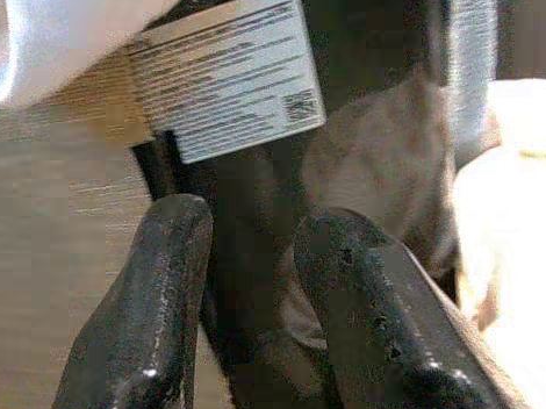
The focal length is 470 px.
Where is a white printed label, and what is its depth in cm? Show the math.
Pixel: (229, 71)
Endpoints: (142, 101), (311, 52)
Apparent size = sqrt((311 - 142)**2 + (101 - 52)**2) = 176 px
Actual size ~ 5.8 cm
Distance = focal length * actual size / apparent size = 470 * 5.8 / 176 = 15.5 cm
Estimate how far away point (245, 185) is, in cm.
17.6
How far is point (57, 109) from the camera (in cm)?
15.5
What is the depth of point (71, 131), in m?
0.159
